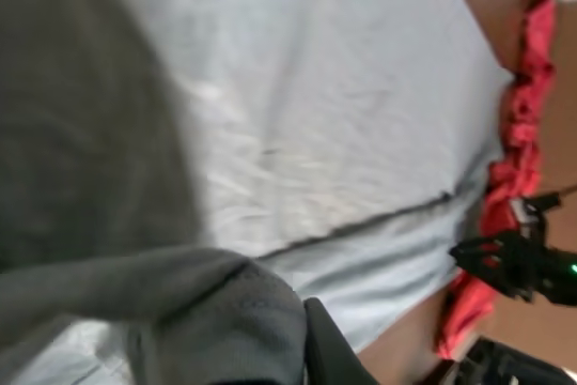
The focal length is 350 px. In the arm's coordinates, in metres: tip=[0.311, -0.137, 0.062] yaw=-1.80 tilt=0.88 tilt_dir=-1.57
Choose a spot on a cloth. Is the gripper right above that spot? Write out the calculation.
Cloth: at (324, 127)
Spot straight below the gripper: (152, 239)
Gap right in the picture ≈ 0.114 m
Gap up in the picture ≈ 0.038 m
Picture right, in the arm's axes = (cos(yaw), sin(yaw)) = (cos(-1.80), sin(-1.80)) = (-0.227, -0.974)
Picture up, in the arm's axes = (-sin(yaw), cos(yaw)) = (0.974, -0.227)
Move = gap right × picture right + gap up × picture up = 0.114 × (-0.227, -0.974) + 0.038 × (0.974, -0.227) = (0.011, -0.120) m
Goal = tip + move = (0.311, -0.137) + (0.011, -0.120) = (0.322, -0.257) m
Distance to move = √(0.011² + (-0.120)²) = 0.121 m
Lined up (within 0.02 m)? 0.121 ≥ 0.02, so no
